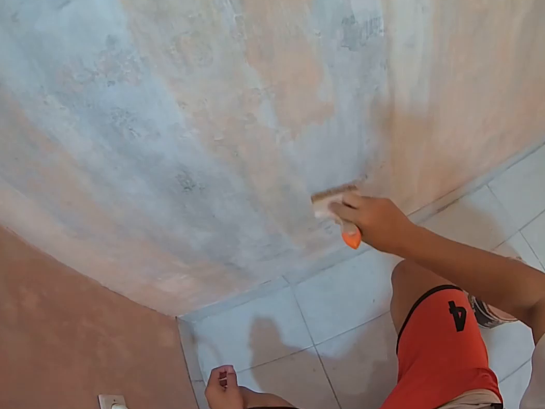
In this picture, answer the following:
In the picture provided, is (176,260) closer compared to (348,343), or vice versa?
(176,260)

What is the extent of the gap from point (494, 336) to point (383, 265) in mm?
451

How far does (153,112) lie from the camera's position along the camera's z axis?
406 millimetres

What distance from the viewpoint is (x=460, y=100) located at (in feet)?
1.914

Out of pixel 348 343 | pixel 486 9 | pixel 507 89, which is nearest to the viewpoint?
pixel 486 9

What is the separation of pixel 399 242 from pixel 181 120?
37.8 cm

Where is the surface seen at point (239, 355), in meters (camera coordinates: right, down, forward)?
(-0.109, 0.496, 0.963)

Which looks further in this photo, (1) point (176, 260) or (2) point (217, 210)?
(1) point (176, 260)

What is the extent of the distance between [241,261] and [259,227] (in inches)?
5.63

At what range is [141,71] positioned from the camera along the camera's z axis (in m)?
0.350

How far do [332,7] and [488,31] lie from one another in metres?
0.355

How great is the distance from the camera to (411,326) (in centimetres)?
56.7

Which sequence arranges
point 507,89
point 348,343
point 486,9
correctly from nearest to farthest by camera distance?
point 486,9 → point 507,89 → point 348,343

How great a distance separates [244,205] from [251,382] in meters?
0.632

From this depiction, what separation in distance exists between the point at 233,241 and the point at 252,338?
1.413ft

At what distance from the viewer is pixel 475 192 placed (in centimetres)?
97.0

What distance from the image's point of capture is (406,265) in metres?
0.664

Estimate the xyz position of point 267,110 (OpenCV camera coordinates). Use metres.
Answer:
(-0.008, -0.140, 0.466)

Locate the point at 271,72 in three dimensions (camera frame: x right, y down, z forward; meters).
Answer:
(-0.002, -0.181, 0.412)

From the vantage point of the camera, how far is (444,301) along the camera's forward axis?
540 mm

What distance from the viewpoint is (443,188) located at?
884mm

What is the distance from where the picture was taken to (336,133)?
55.4 cm

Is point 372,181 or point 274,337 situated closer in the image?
point 372,181
